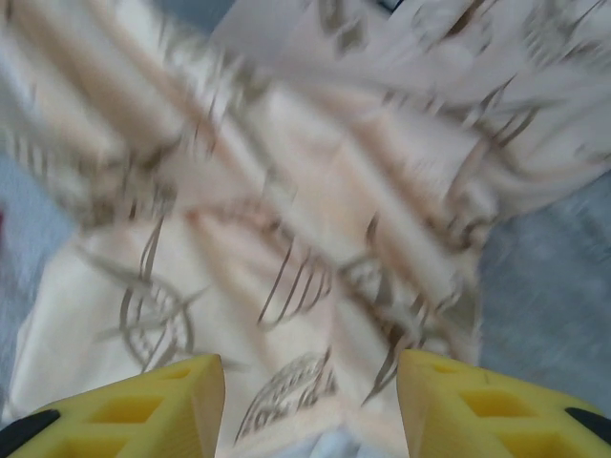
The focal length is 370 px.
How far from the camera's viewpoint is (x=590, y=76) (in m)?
0.194

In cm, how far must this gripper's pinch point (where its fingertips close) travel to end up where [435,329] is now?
7.5

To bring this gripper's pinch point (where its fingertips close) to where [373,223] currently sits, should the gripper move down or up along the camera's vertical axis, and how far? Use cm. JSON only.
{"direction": "up", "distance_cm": 3.8}

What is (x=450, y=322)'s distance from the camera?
14.9cm

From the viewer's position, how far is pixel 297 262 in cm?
20.9

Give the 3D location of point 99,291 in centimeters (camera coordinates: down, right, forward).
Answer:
(3.2, -10.7, 19.1)

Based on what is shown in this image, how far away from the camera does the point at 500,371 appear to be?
0.571 feet

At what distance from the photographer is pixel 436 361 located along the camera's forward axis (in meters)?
0.084

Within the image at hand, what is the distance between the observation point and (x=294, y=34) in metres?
0.260

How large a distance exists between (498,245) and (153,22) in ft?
0.609

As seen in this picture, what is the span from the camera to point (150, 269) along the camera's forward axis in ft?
0.632

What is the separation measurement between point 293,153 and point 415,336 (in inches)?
3.48

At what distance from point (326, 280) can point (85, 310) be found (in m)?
0.127

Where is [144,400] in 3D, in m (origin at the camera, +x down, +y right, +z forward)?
(0.033, -0.031, 0.071)

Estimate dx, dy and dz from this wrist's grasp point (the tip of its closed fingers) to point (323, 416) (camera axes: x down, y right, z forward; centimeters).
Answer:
(6.0, 0.7, 9.6)

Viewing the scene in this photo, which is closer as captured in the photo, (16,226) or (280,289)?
(280,289)

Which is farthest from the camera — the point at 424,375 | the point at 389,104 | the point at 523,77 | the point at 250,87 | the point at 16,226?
the point at 16,226

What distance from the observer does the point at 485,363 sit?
177 millimetres

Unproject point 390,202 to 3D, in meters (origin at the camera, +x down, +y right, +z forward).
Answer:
(-0.011, 0.034, 0.151)

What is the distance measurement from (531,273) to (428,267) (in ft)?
0.224

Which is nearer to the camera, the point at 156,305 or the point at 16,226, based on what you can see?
the point at 156,305

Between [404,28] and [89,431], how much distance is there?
25.5 cm

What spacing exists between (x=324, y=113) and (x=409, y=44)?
11.6 cm

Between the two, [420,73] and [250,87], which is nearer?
[250,87]

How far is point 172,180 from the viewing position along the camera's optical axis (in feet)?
0.604

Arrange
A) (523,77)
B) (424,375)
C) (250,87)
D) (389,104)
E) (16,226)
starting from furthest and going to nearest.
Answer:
(16,226) > (523,77) > (389,104) > (250,87) > (424,375)

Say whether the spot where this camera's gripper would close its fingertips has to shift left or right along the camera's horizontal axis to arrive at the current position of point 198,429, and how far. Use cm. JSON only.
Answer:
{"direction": "left", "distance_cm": 2.3}
